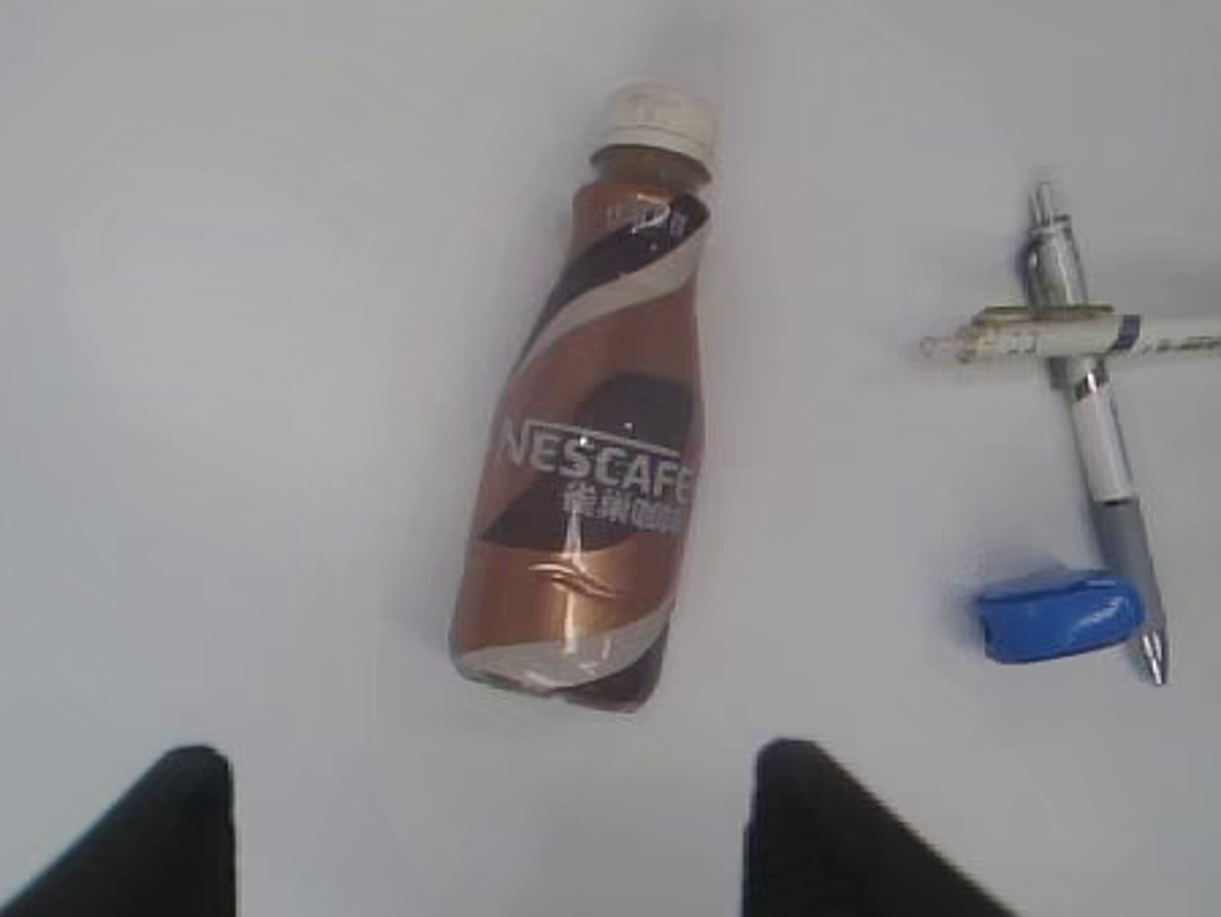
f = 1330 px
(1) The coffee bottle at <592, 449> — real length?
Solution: About 16.3 cm.
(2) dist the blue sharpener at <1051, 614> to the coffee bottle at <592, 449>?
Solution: About 13.4 cm.
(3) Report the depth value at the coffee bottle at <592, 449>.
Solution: About 33.7 cm.
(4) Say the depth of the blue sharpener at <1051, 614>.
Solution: About 36.0 cm.
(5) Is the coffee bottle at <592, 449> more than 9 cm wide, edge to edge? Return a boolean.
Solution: False
